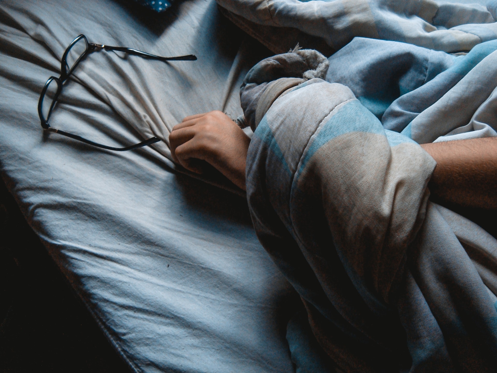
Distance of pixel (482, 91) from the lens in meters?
Its depth is about 0.316m.
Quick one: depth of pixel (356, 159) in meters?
Approximately 0.268m.
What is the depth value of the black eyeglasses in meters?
Close to 0.417m.
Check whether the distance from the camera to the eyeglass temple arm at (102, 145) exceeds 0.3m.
Yes
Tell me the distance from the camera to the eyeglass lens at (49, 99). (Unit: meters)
I'd estimate 0.408m.
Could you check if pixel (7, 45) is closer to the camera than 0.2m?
No
